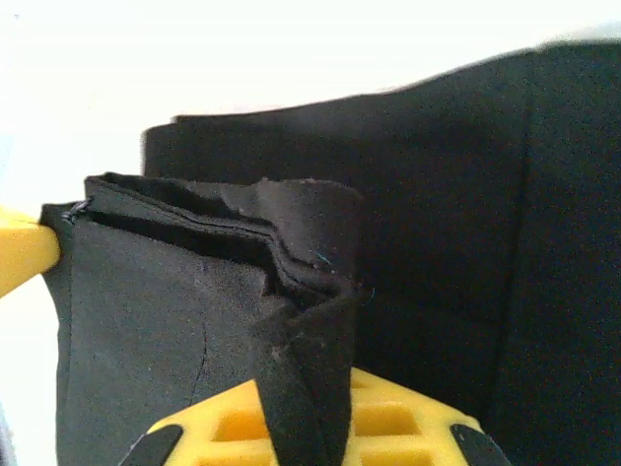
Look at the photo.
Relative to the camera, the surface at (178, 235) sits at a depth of 132 mm.
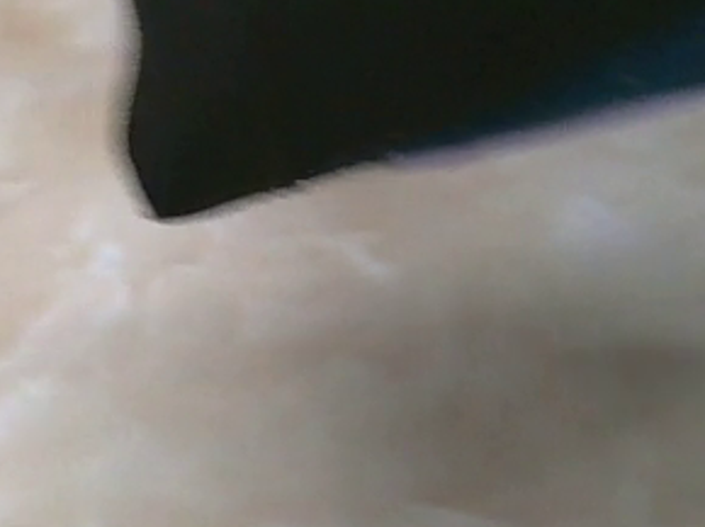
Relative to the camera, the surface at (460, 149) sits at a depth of 231 mm.
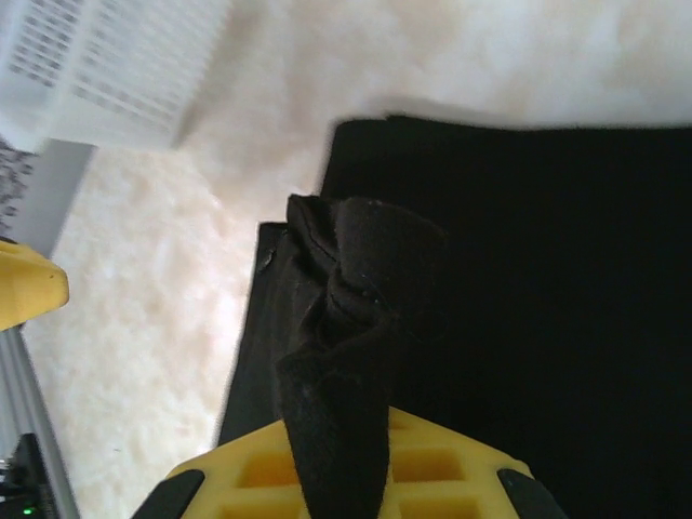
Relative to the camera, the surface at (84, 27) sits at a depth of 277 mm.
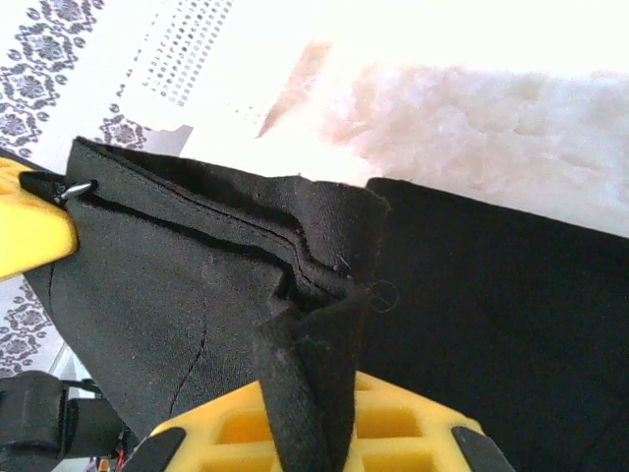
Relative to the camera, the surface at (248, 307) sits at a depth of 114 mm.
